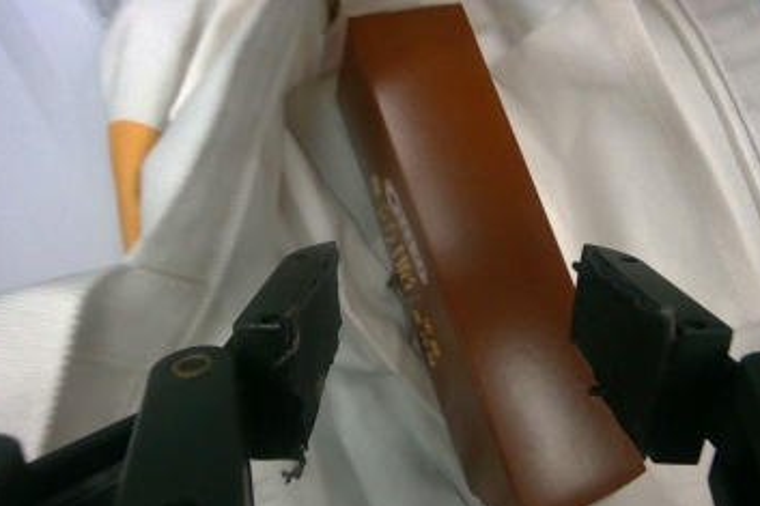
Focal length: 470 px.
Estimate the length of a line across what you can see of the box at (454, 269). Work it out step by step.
Actual size ≈ 6.2 cm
Opposite edges: (402, 290), (552, 231)
Size in the image = √((552 − 402)² + (290 − 231)²) = 161 px
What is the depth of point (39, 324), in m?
0.087
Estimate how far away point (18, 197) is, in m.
0.187
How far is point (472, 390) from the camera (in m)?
0.158
